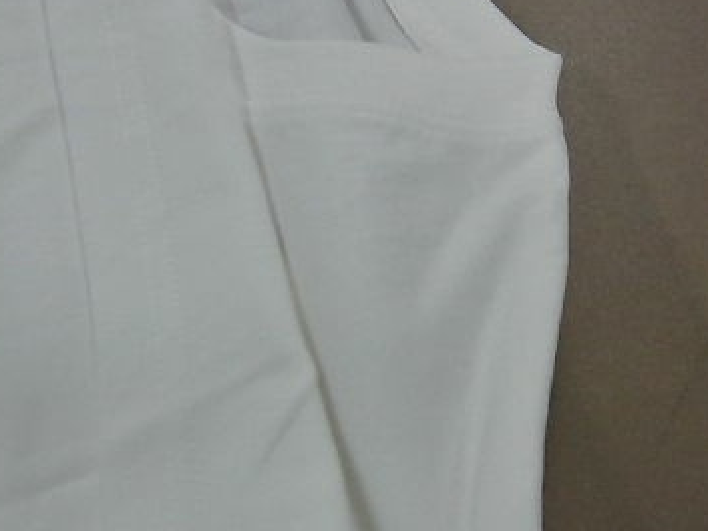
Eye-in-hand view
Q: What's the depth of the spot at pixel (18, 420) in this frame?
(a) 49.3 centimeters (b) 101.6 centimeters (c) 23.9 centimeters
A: c
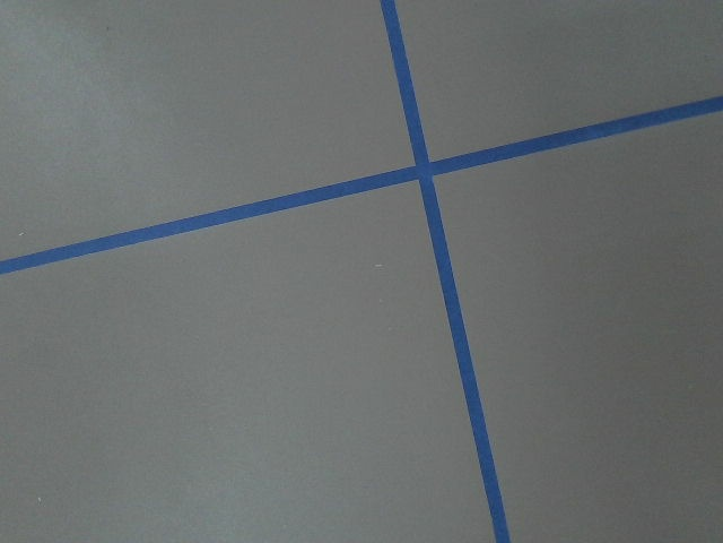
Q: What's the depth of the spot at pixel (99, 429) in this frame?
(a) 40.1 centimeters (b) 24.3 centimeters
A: a
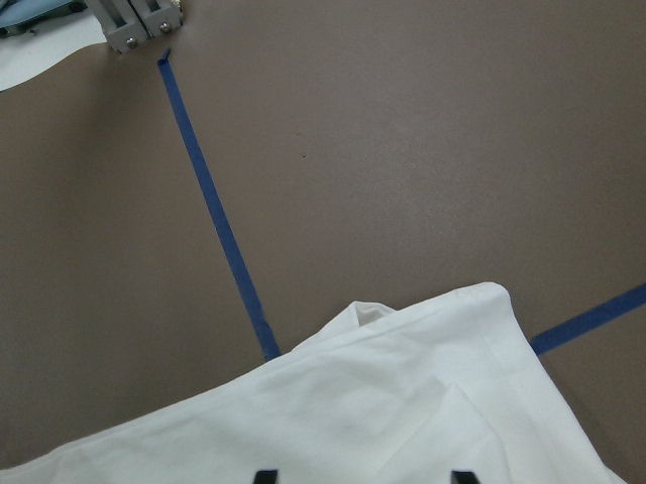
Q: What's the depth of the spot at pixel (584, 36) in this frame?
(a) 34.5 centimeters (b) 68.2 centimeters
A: a
